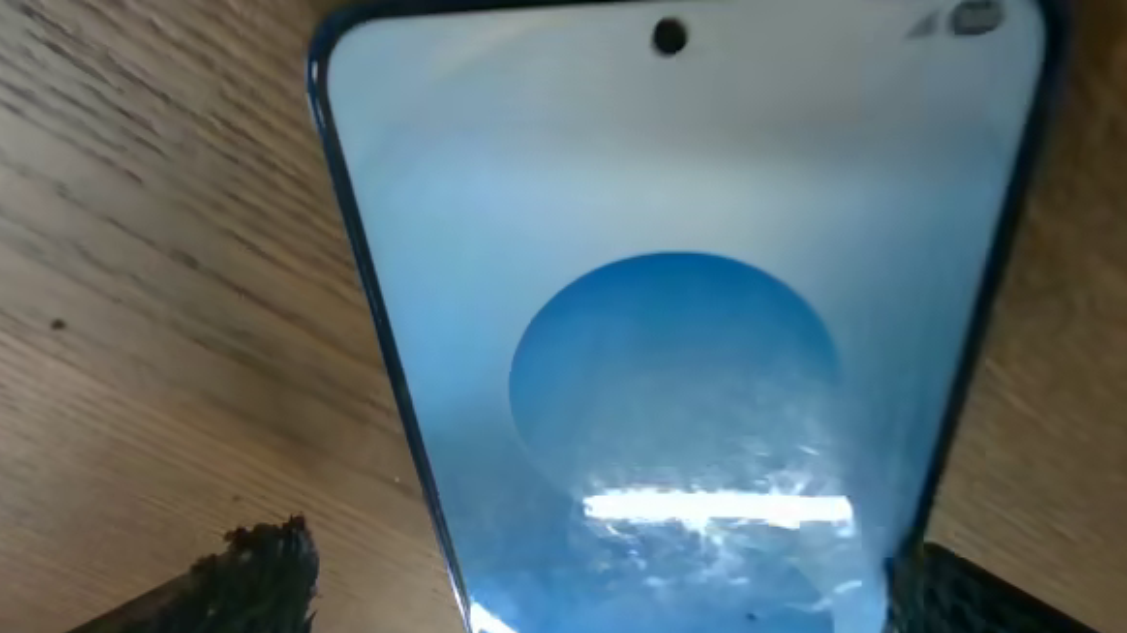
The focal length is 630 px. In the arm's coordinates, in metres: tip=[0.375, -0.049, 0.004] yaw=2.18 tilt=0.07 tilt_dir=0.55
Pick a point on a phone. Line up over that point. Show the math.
Phone: pixel (680, 194)
Going straight down, the gripper lands at: (610, 521)
Offset right in the picture ~ 0.008 m
Offset up in the picture ~ 0.055 m
Picture right, in the arm's axes = (cos(yaw), sin(yaw)) = (cos(2.18), sin(2.18)) = (-0.572, 0.820)
Picture up, in the arm's axes = (-sin(yaw), cos(yaw)) = (-0.820, -0.572)
Move = offset right * picture right + offset up * picture up = 0.008 * (-0.572, 0.820) + 0.055 * (-0.820, -0.572) = (-0.050, -0.025) m
Goal = tip + move = (0.375, -0.049) + (-0.050, -0.025) = (0.325, -0.074) m
Distance to move = sqrt((-0.050)**2 + (-0.025)**2) = 0.056 m
Lined up to begin with (within 0.02 m)? 0.056 >= 0.02, so no
